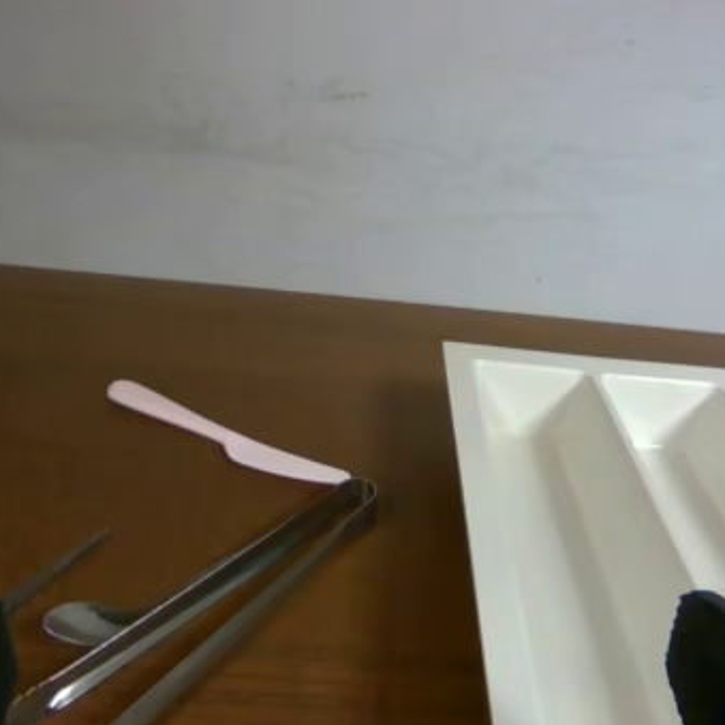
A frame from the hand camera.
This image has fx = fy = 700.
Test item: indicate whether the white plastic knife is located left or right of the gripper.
Left for the white plastic knife.
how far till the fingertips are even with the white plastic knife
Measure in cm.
About 27.7 centimetres, forward only.
